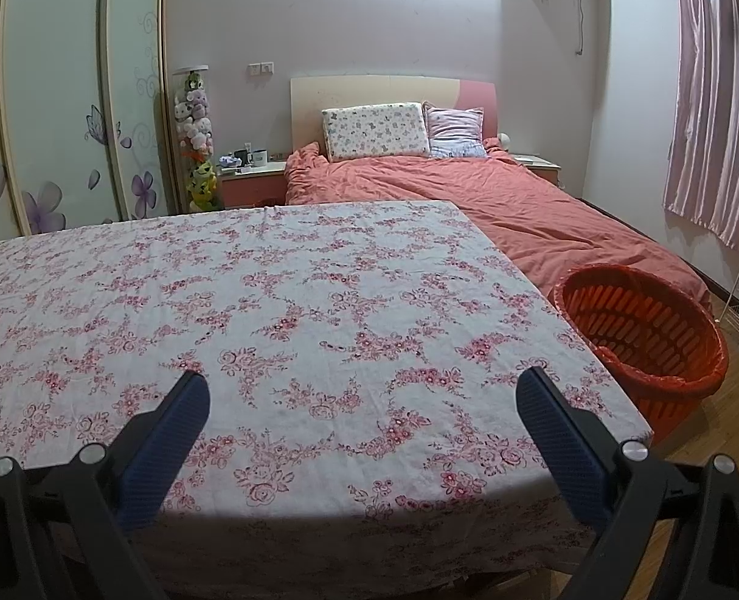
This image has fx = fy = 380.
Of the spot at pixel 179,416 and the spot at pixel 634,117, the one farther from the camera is the spot at pixel 634,117.
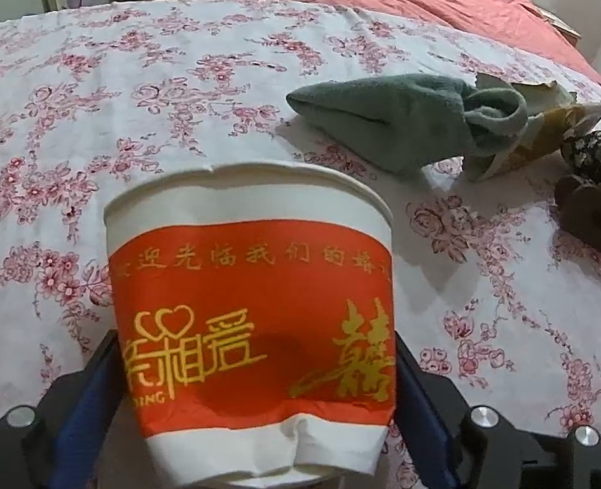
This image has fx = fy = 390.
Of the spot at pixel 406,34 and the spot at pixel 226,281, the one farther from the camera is the spot at pixel 406,34.
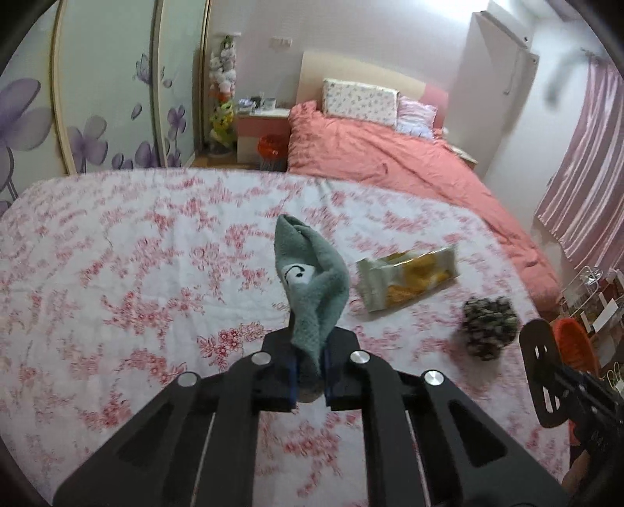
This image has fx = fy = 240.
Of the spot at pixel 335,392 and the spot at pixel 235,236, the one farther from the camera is the spot at pixel 235,236.
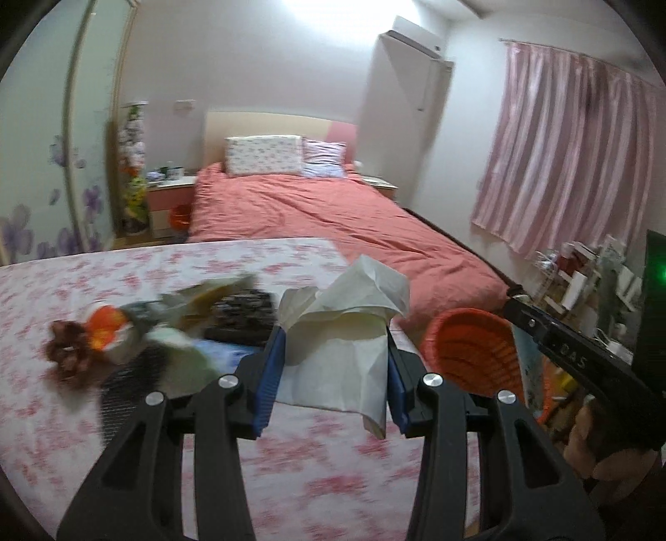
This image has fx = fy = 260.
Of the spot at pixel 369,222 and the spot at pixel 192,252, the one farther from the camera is the spot at pixel 369,222.
